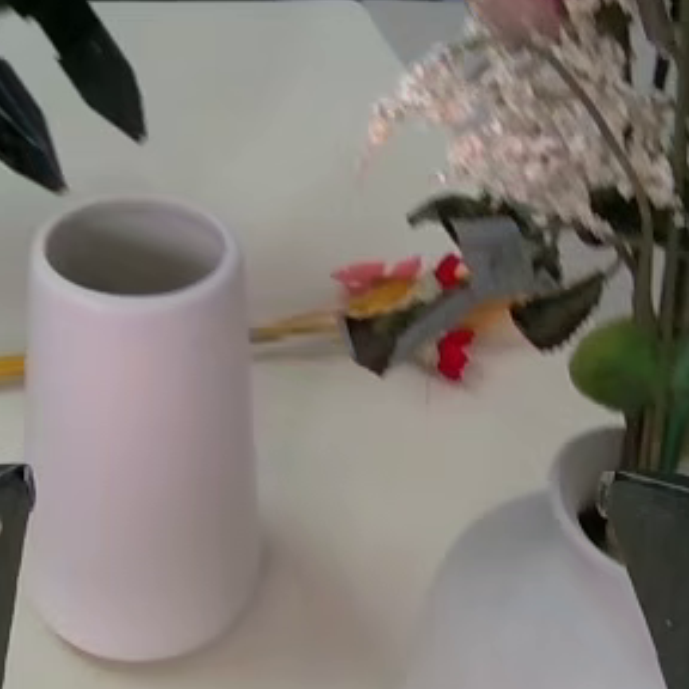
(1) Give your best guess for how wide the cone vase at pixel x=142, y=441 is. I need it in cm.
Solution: 6.5
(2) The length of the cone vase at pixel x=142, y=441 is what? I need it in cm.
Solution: 14.6
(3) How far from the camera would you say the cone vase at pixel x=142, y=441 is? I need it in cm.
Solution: 25.2
